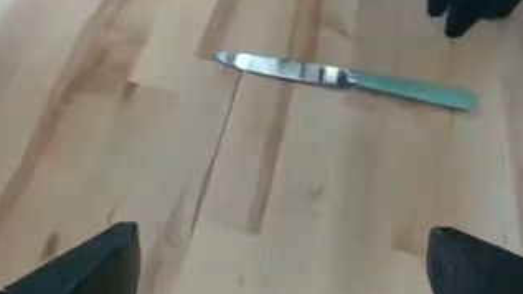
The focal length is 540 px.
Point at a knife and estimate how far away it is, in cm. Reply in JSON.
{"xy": [353, 81], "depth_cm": 44.7}
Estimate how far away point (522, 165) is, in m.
0.409
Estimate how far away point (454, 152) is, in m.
0.412
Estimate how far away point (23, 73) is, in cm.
42.7
